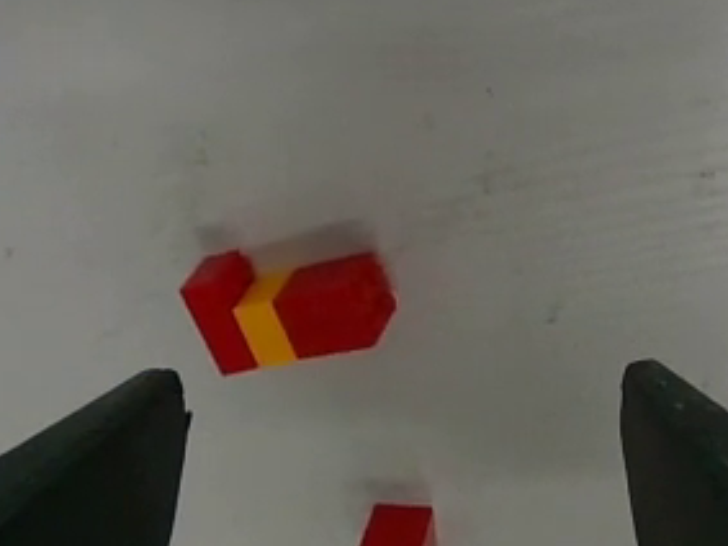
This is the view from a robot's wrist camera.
For this image, determine the depth of pixel column 343, row 318.
(1) 39.3 cm
(2) 22.3 cm

2

Of pixel column 351, row 227 and pixel column 670, row 397, which is a longer way from the camera?
(1) pixel column 670, row 397
(2) pixel column 351, row 227

2

What's the camera depth reading for pixel column 284, row 364?
(1) 25.5 cm
(2) 37.2 cm

1

Camera distance of pixel column 240, row 374?
(1) 40.5 cm
(2) 26.0 cm
(3) 16.7 cm

2

How much is the distance from pixel column 240, row 374 to pixel column 670, row 397?
(1) 15.4 cm
(2) 26.4 cm

1

